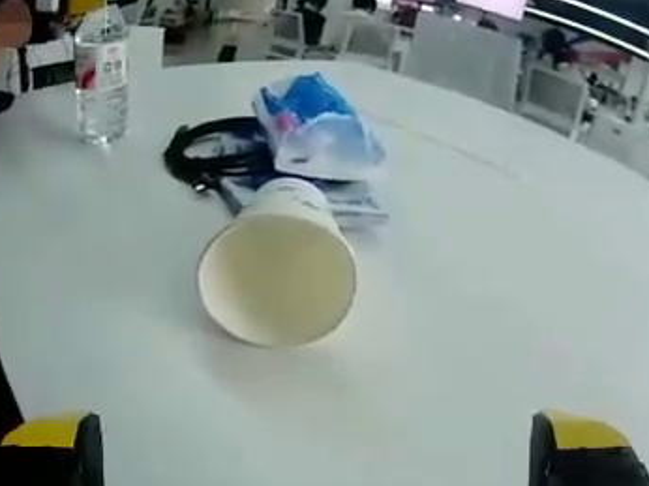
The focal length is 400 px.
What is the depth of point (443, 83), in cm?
152.2
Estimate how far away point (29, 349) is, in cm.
17.0
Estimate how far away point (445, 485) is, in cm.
14.6
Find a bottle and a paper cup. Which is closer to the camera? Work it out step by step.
Bottle: at (104, 100), depth ≈ 36.8 cm
Paper cup: at (278, 273), depth ≈ 18.0 cm
Depths: 18.0 < 36.8
Answer: paper cup
